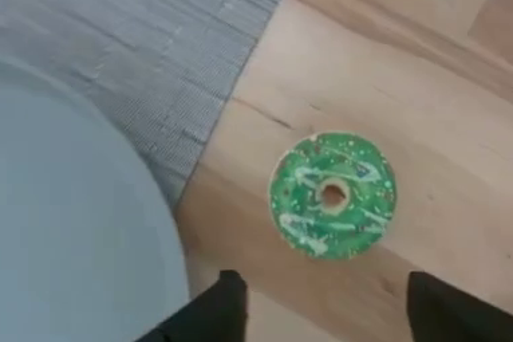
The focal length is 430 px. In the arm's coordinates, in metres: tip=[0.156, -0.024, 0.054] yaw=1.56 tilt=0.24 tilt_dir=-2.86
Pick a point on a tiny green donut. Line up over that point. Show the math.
Tiny green donut: at (331, 191)
Going straight down, the gripper lands at: (325, 245)
Error right in the image ~ 0.002 m
Error up in the image ~ 0.020 m
Image right, in the arm's axes = (cos(yaw), sin(yaw)) = (cos(1.56), sin(1.56)) = (0.011, 1.000)
Image up, in the arm's axes = (-sin(yaw), cos(yaw)) = (-1.000, 0.011)
Move = error right * image right + error up * image up = 0.002 * (0.011, 1.000) + 0.020 * (-1.000, 0.011) = (-0.020, 0.002) m
Target = tip + move = (0.156, -0.024) + (-0.020, 0.002) = (0.136, -0.022) m
Distance to move = sqrt((-0.020)**2 + 0.002**2) = 0.02010 m
Lined up before the move (within 0.02 m)? 0.02010 >= 0.02, so no
